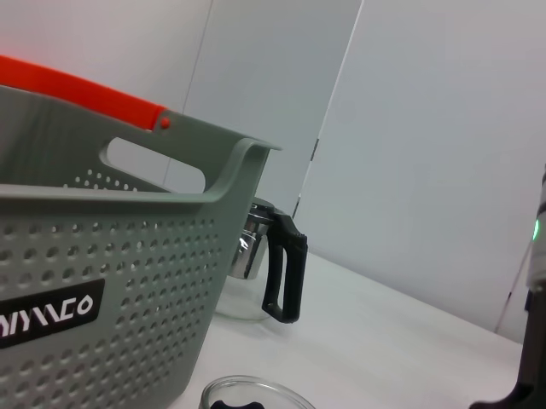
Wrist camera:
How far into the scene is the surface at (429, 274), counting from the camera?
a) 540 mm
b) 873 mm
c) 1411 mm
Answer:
b)
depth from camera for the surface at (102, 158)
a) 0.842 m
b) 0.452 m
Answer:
b)
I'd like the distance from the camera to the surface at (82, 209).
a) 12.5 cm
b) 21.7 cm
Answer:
b)
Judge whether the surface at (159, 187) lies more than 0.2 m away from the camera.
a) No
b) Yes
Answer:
b)
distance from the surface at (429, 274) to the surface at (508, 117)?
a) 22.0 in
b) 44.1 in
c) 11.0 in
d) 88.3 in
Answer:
c)
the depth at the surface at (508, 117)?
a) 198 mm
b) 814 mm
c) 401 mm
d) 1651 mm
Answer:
b)
